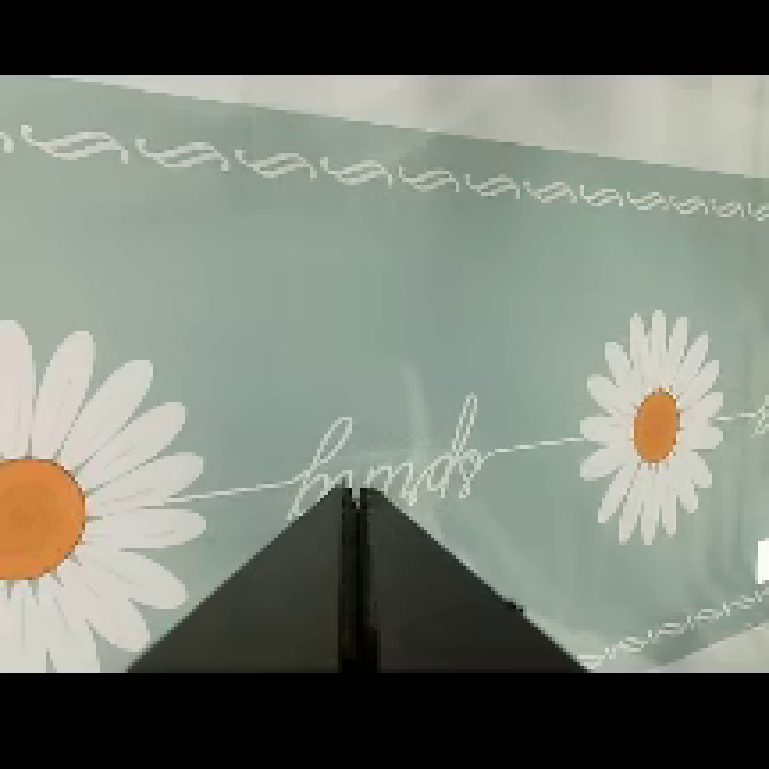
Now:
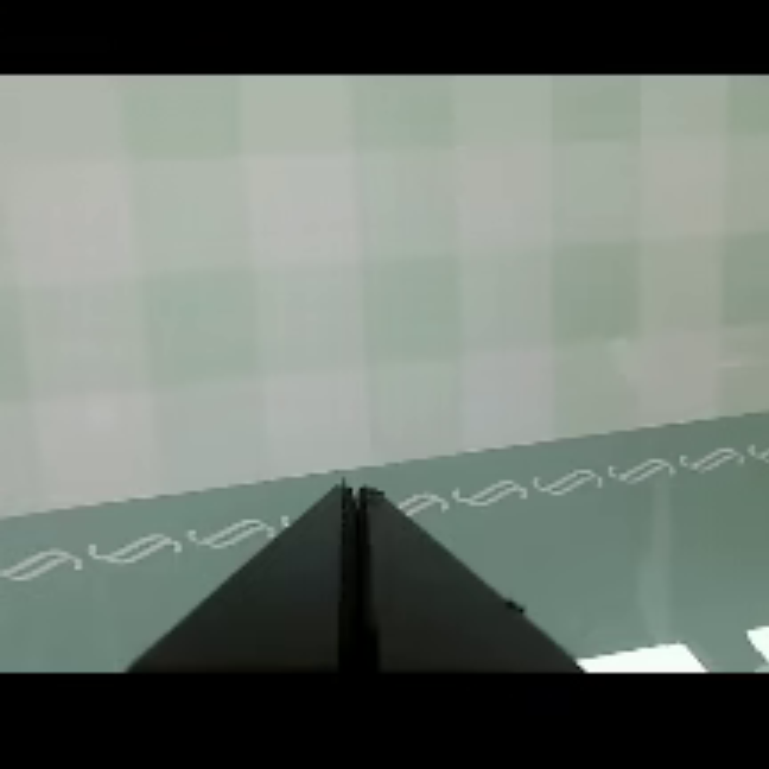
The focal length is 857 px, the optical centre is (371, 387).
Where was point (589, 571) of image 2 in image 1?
[443, 279]
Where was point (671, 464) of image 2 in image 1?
[515, 182]
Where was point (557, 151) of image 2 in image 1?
out of view
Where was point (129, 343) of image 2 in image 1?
out of view
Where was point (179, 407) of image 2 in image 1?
out of view
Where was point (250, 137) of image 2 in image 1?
out of view
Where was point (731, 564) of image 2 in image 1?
[564, 300]
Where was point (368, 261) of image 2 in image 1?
out of view
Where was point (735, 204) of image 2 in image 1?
out of view
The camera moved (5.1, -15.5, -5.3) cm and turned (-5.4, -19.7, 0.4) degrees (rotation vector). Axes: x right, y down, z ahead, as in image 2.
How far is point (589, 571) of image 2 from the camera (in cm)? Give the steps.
Match in image 1: (443, 279)
Lens distortion: small
Without the rotation = (443, 279) rotated by (5.4, 19.7, -0.4) degrees = (765, 179)
Disparity in y = 179 - 571 = -392 px
Pixels from centre = 179 - 387 = -208 px
Depth = (focal length · move down - pixels from centre · move ahead) / disparity = (857 · (-15.5) - (-208) · (-5.3)) / (-392) = (-13283.5 - 1102.4) / (-392) = -14385.9 / (-392) = 36.7 cm
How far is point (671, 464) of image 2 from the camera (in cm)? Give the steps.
Match in image 1: (515, 182)
Lens distortion: small
Without the rotation = (515, 182) rotated by (5.4, 19.7, -0.4) degrees = (859, 58)
Disparity in y = 58 - 464 = -406 px
Pixels from centre = 58 - 387 = -329 px
Depth = (focal length · move down - pixels from centre · move ahead) / disparity = (857 · (-15.5) - (-329) · (-5.3)) / (-406) = (-13283.5 - 1743.7) / (-406) = -15027.2 / (-406) = 37.0 cm
